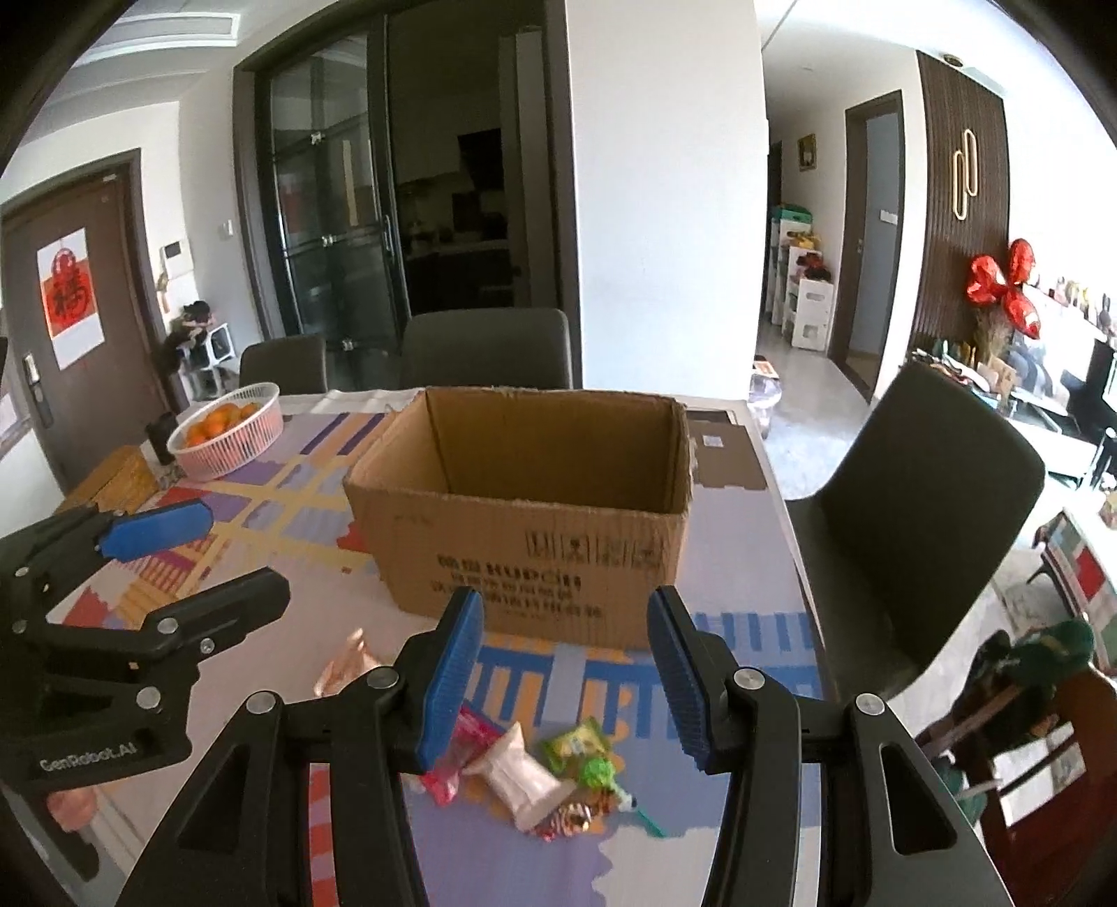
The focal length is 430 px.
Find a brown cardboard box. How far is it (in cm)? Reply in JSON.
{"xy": [537, 483], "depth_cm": 41.6}
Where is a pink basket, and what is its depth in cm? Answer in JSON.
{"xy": [234, 448], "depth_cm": 56.2}
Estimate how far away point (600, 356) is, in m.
1.437
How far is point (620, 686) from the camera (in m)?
0.297
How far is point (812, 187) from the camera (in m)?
2.713
